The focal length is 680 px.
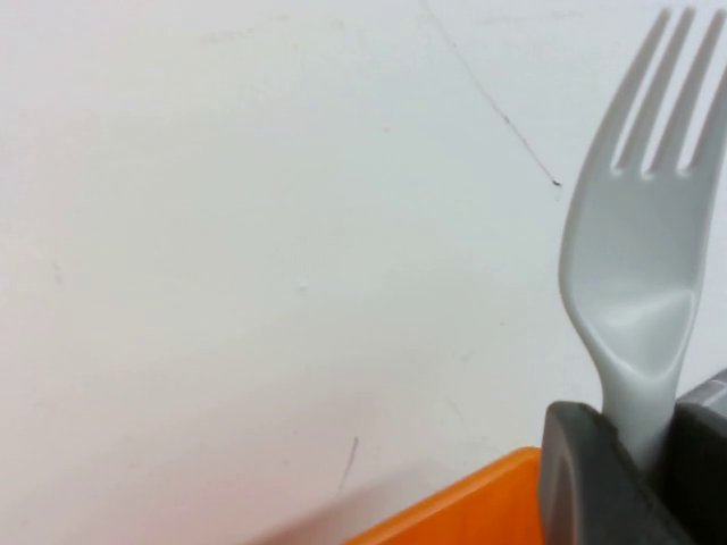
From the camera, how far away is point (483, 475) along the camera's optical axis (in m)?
0.261

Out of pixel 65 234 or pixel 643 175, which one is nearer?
pixel 643 175

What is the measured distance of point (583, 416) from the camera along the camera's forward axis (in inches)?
4.12

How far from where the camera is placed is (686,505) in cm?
10.3

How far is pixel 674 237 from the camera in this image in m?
0.128

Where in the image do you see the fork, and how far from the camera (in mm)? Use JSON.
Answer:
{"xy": [636, 261], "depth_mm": 128}

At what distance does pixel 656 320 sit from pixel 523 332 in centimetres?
23.5

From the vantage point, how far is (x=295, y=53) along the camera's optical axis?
219 mm

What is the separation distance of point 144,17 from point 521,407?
28.5 centimetres

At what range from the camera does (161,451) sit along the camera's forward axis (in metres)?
0.247

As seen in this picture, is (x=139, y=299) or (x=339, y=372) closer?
(x=139, y=299)

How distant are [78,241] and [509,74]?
17.6 centimetres

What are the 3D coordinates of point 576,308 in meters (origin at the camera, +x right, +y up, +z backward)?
(0.039, -0.005, -0.126)

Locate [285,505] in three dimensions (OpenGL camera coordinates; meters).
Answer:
(-0.033, -0.098, -0.301)

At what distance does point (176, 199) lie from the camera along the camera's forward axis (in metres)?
0.213

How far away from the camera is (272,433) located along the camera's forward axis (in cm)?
27.7

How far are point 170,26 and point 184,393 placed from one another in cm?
12.2
